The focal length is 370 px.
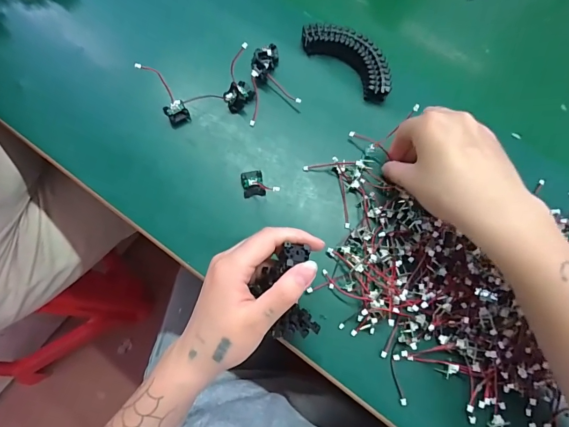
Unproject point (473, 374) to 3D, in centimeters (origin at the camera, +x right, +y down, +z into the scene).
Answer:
(15.8, 13.5, 31.6)

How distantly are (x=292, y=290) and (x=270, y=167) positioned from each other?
0.479ft

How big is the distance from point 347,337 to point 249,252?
12.8 cm

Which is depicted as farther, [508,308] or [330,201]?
[330,201]

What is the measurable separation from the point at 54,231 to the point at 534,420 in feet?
1.855

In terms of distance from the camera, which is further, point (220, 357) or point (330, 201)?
point (330, 201)

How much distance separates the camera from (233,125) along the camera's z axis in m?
0.376

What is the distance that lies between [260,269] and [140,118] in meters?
0.213

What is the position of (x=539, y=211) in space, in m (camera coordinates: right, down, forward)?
(0.166, -0.001, 0.247)

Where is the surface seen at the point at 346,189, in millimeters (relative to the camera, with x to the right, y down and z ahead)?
(59, -23, 361)

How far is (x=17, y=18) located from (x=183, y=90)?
0.715ft

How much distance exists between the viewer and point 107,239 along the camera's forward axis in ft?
1.864

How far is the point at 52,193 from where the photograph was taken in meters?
0.490

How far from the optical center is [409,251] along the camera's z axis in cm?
33.9

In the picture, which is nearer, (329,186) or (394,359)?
(394,359)

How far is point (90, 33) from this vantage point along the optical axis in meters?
0.408

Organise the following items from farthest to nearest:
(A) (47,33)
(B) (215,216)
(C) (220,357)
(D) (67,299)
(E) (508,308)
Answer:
(D) (67,299) → (A) (47,33) → (B) (215,216) → (E) (508,308) → (C) (220,357)

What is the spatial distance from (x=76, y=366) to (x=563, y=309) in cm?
110.1

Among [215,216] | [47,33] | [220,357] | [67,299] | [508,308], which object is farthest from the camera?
[67,299]

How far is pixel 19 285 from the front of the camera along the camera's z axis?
1.573ft

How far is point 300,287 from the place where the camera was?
26.2cm

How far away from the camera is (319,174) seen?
364mm

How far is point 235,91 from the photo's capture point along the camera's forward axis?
0.367 meters
